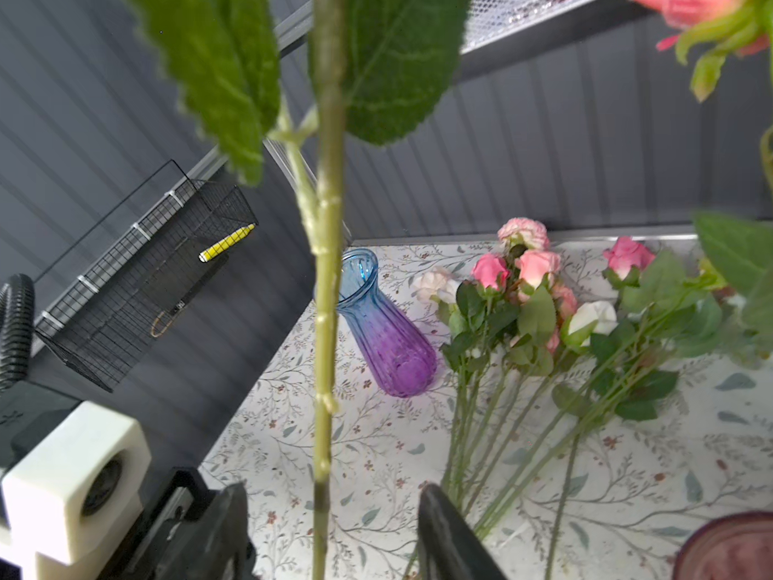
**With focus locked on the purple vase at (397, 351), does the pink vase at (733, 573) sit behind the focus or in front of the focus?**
in front of the focus

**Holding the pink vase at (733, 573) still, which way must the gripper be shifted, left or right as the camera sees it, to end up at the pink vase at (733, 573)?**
right

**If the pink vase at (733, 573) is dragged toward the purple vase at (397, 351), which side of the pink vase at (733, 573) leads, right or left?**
left

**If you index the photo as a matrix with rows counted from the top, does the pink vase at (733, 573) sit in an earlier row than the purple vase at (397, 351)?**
no

